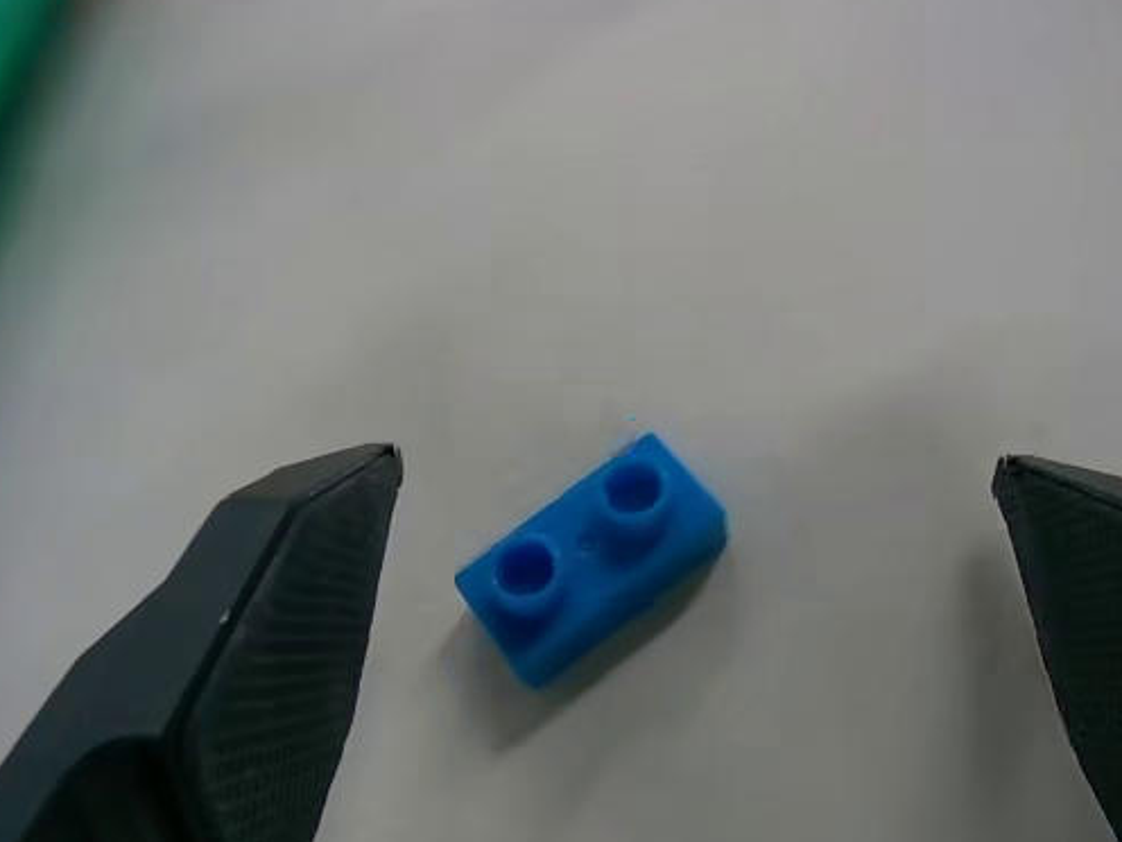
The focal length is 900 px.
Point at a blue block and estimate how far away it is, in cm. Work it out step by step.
Location: (639, 523)
Endpoints: (494, 635), (695, 482)
Apparent size = √((695 - 494)² + (635 - 482)²) = 253 px
Real size ≈ 3.0 cm
Depth = focal length × real size / apparent size = 900 × 3.0 / 253 = 10.7 cm
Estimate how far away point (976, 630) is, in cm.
9.7
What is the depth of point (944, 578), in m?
0.101
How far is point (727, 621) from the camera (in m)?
0.106
